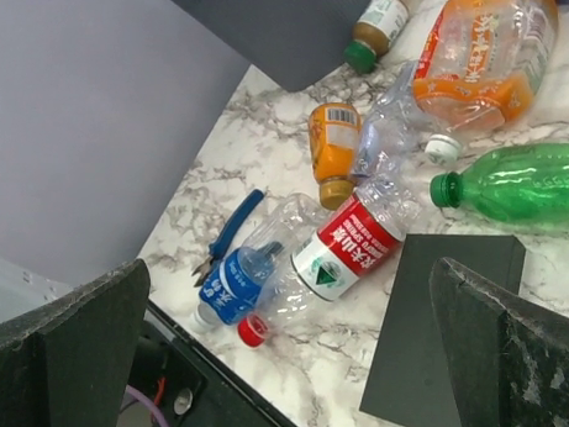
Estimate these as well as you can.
Along the viewing direction, how far away is pixel (300, 285)? In cm, please. Reply in plain English.

Maybe 45.7cm.

What's the length of the vector from pixel (216, 103) to pixel (61, 378)? In cm, please. Reply in plain English.

Approximately 86.0cm.

pixel (61, 378) further from lens than pixel (216, 103)
(Y/N)

N.

